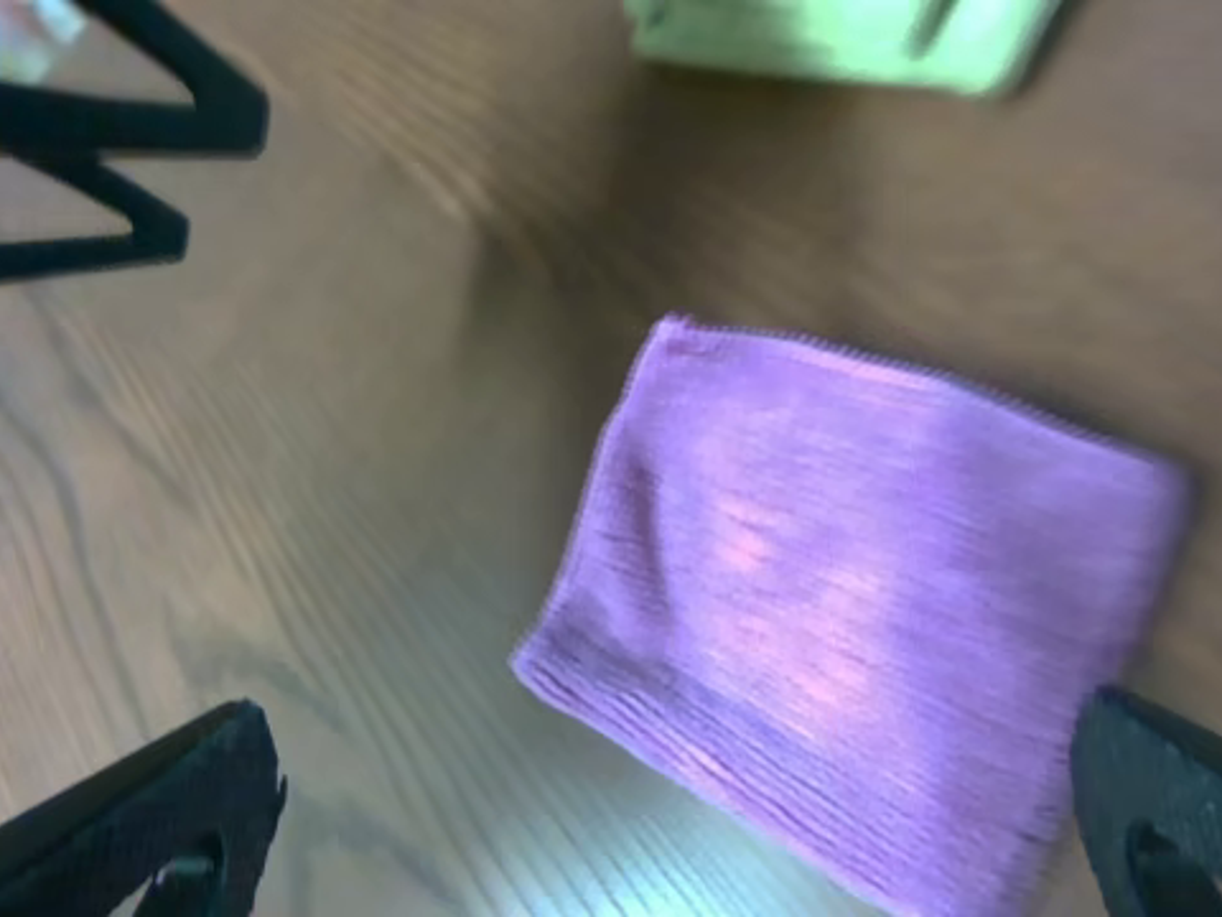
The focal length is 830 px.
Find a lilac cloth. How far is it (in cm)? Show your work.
Position in the image: (864, 561)
Opposite edges: (757, 824), (933, 375)
Span in the image = √((933 − 757)² + (824 − 375)²) = 482 px
Physical span ≈ 12.2 cm
Distance from the camera = focal length × physical span / span in the image = 830 × 12.2 / 482 = 21.0 cm
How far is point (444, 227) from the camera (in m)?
0.372
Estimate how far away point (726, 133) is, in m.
0.326
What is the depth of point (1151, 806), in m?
0.075
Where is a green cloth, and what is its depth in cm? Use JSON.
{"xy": [955, 47], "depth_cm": 27.1}
